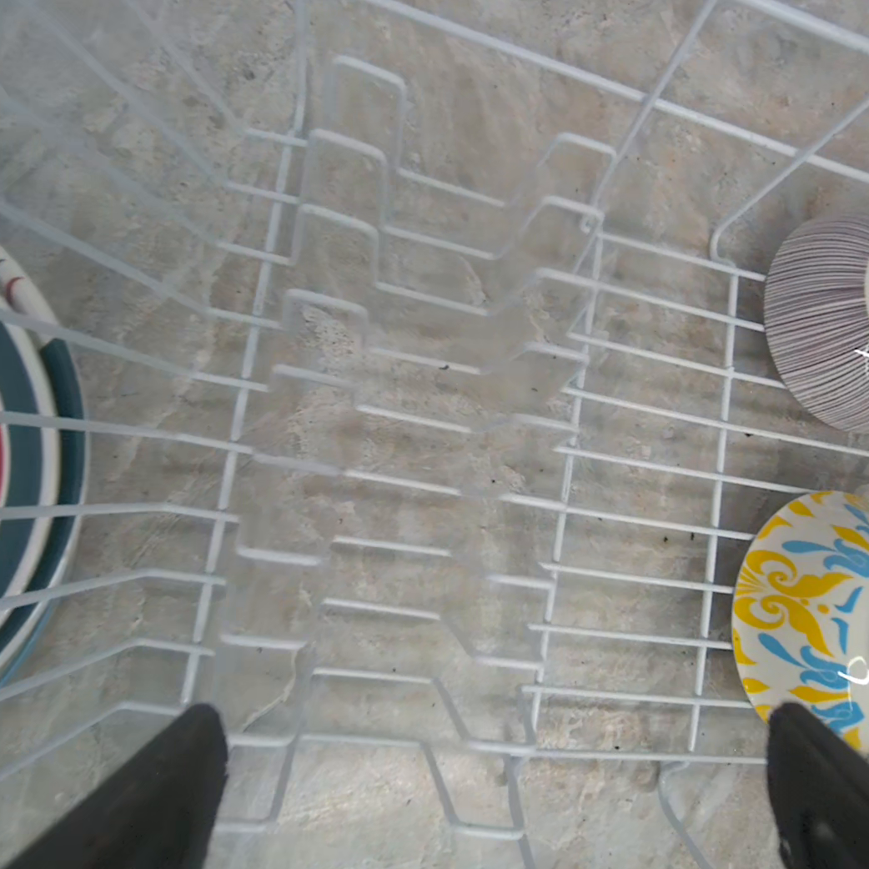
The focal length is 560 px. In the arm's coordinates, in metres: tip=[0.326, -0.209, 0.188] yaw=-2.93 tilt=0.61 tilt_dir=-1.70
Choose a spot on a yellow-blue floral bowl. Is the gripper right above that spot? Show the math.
Yellow-blue floral bowl: at (856, 631)
Where the gripper would land: (405, 572)
Offset right in the picture ~ 0.184 m
Offset up in the picture ~ -0.021 m
Picture right, in the arm's axes = (cos(yaw), sin(yaw)) = (cos(-2.93), sin(-2.93)) = (-0.978, -0.210)
Picture up, in the arm's axes = (-sin(yaw), cos(yaw)) = (0.210, -0.978)
Move = offset right * picture right + offset up * picture up = 0.184 * (-0.978, -0.210) + (-0.021) * (0.210, -0.978) = (-0.184, -0.018) m
New position = tip + move = (0.326, -0.209) + (-0.184, -0.018) = (0.142, -0.227) m
Length of the move = sqrt((-0.184)**2 + (-0.018)**2) = 0.185 m
Lined up (within 0.02 m)? 0.185 >= 0.02, so no
